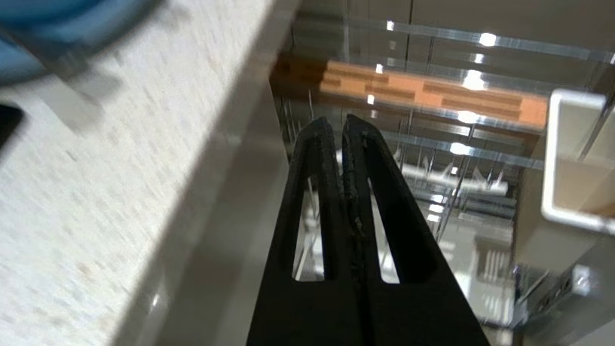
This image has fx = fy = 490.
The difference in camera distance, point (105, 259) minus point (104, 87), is -51mm.
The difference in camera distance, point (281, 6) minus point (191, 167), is 70mm.
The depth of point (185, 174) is 224mm.
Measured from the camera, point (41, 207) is 221mm away.
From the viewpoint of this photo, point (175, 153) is 231mm away.
